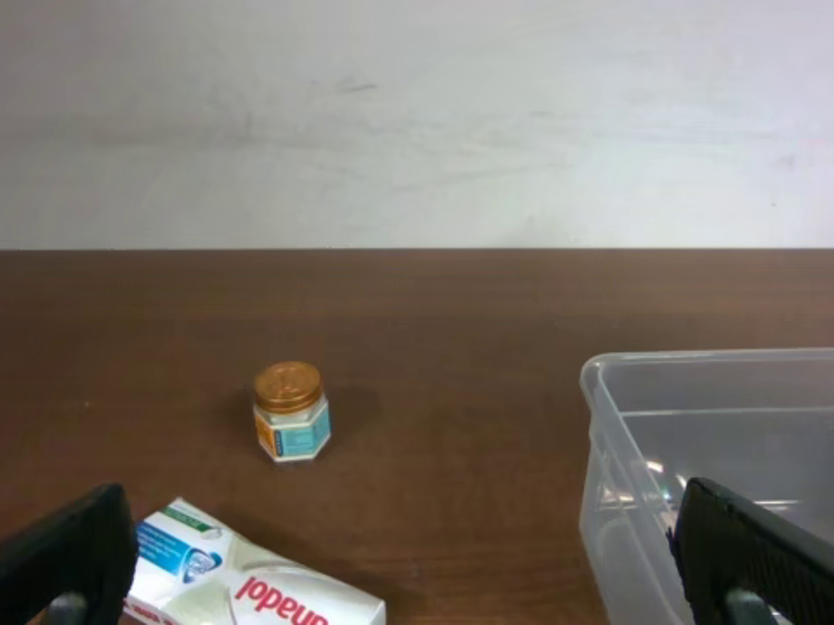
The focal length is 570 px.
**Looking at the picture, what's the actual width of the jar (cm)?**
4.3

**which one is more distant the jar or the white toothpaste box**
jar

